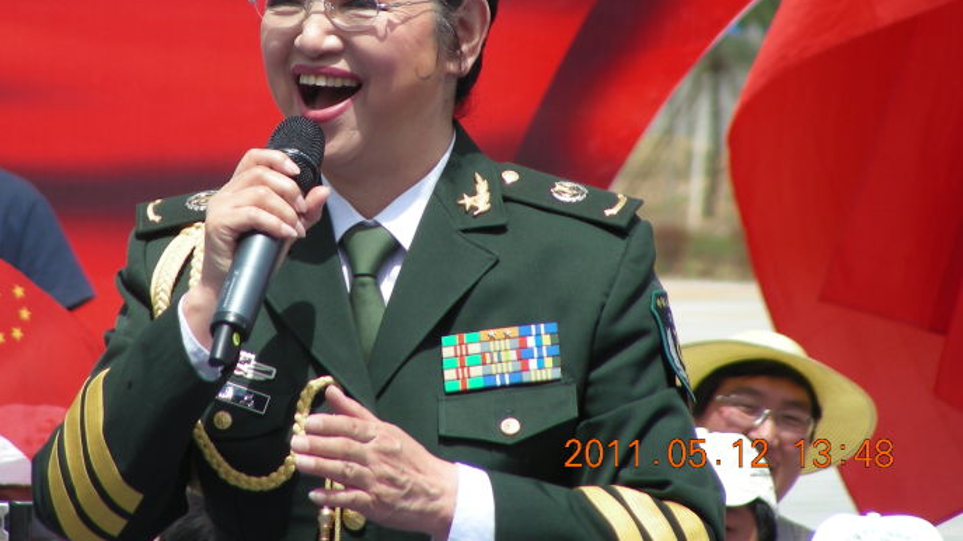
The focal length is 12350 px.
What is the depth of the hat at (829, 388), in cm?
1593.0
